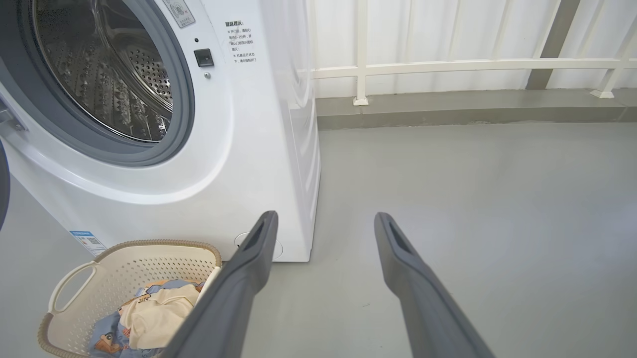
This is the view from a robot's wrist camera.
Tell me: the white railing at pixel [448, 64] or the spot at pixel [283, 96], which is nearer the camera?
spot at pixel [283, 96]
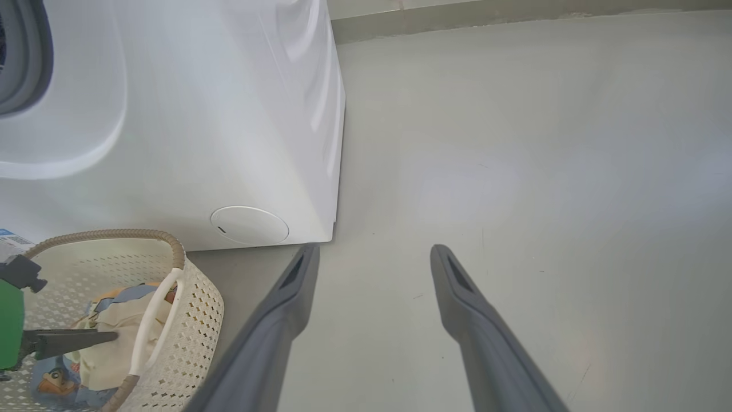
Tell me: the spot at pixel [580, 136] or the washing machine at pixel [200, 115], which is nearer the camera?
washing machine at pixel [200, 115]
